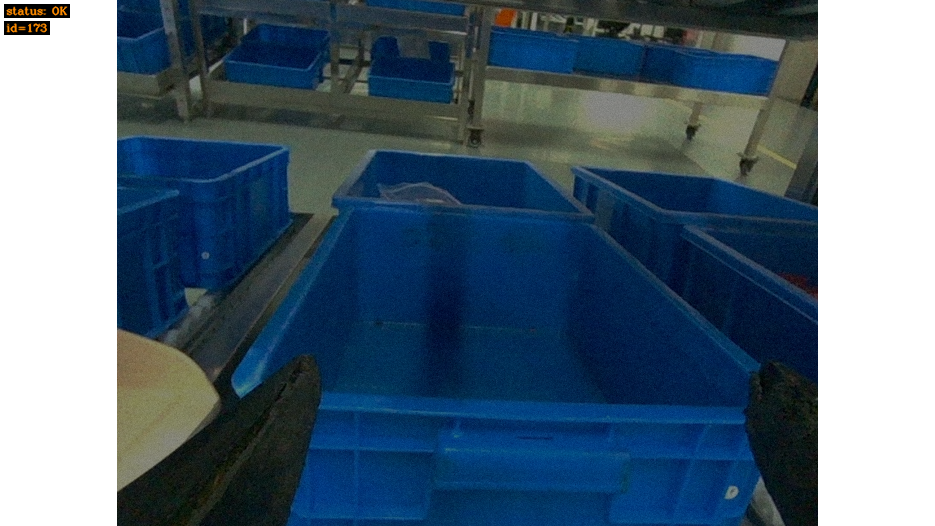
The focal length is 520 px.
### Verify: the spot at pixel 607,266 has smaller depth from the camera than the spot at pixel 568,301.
Yes

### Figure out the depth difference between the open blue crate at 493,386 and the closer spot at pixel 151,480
0.524 m

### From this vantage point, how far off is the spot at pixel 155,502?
0.063 m

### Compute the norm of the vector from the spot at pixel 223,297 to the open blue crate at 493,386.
0.441 m

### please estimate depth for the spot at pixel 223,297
0.769 m

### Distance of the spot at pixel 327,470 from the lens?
0.282 m

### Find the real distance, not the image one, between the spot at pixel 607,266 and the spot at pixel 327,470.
0.423 m

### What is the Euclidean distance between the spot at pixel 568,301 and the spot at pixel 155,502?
0.678 m

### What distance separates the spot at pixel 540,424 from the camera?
0.277 m

